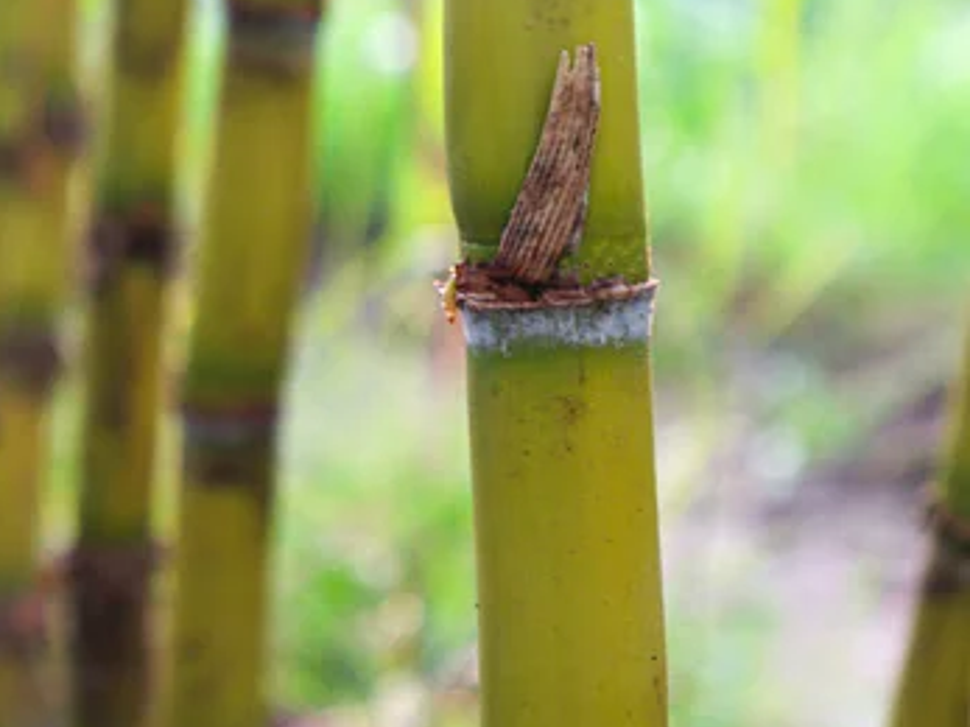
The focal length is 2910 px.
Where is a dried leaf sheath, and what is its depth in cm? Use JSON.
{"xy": [554, 177], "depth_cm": 50.8}
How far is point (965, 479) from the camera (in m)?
0.67
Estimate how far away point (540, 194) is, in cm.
50.9
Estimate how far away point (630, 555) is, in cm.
52.2
